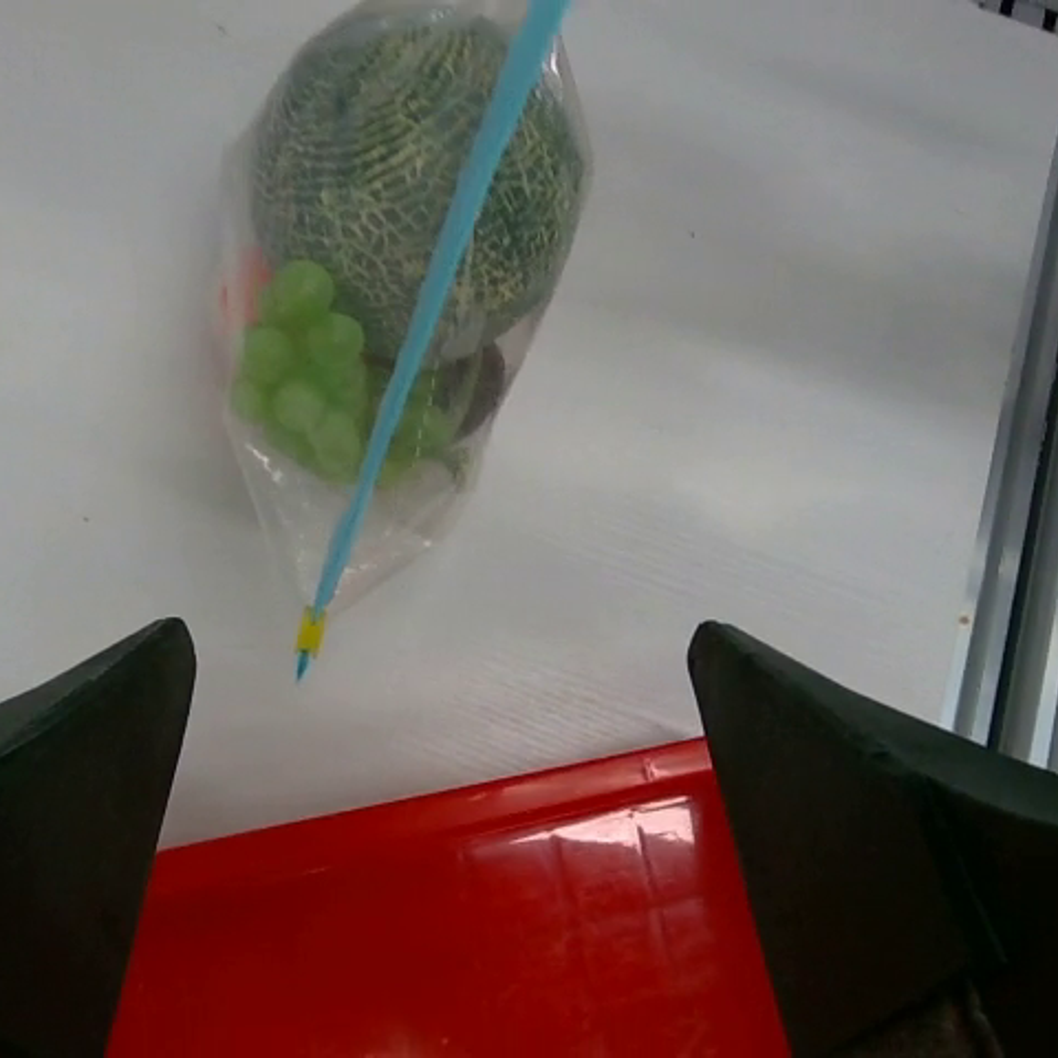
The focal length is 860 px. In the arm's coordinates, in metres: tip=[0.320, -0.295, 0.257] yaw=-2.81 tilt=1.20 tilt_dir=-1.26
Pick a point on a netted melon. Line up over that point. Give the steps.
Netted melon: pixel (371, 120)
Where the gripper would land: (413, 761)
Error right in the image ≈ -0.023 m
Error up in the image ≈ 0.184 m
Image right, in the arm's axes = (cos(yaw), sin(yaw)) = (cos(-2.81), sin(-2.81)) = (-0.946, -0.326)
Image up, in the arm's axes = (-sin(yaw), cos(yaw)) = (0.326, -0.946)
Move = error right × image right + error up × image up = -0.023 × (-0.946, -0.326) + 0.184 × (0.326, -0.946) = (0.082, -0.167) m
New position = tip + move = (0.320, -0.295) + (0.082, -0.167) = (0.402, -0.462) m
Length of the move = √(0.082² + (-0.167)²) = 0.186 m
Lined up before moving (within 0.02 m)? 0.186 ≥ 0.02, so no
